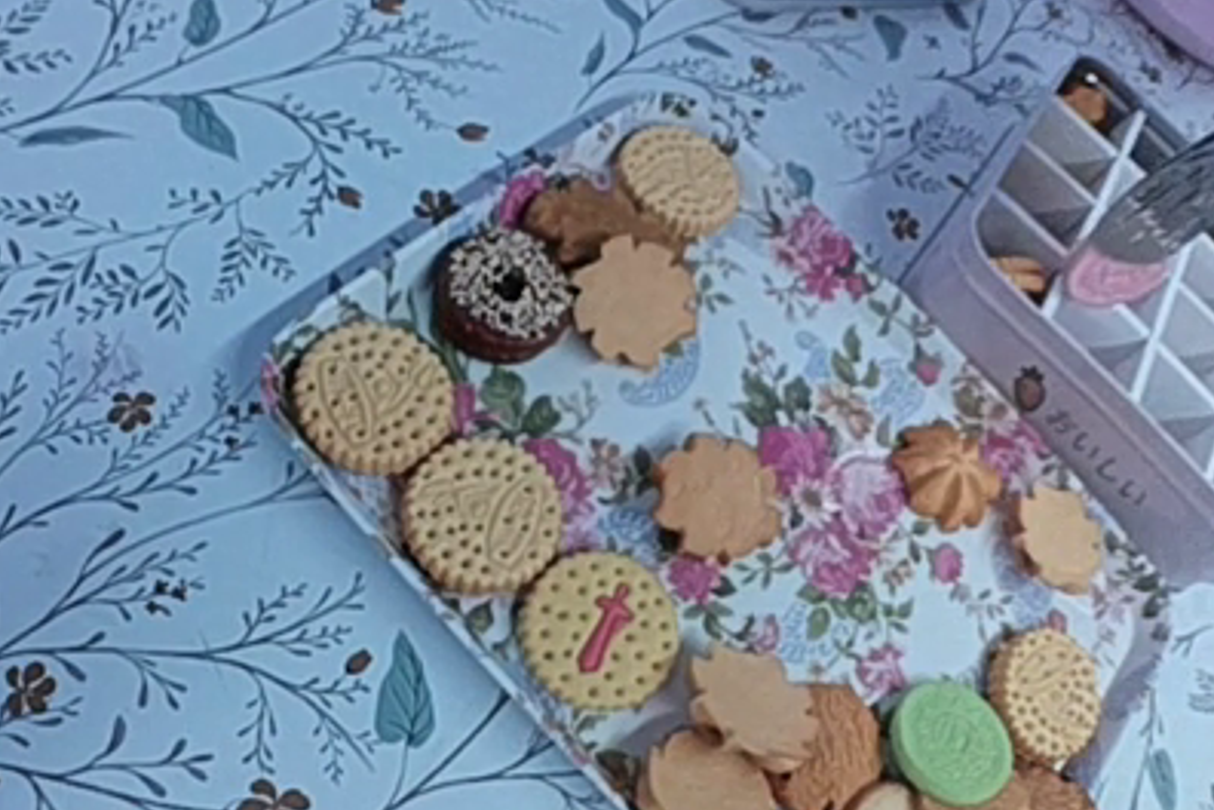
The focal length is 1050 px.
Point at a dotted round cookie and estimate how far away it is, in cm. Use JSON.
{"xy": [372, 388], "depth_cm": 31.2}
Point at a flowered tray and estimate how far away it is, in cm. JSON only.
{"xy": [813, 360], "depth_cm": 36.8}
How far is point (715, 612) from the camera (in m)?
0.316
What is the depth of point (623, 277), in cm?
34.1
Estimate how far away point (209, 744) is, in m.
0.268
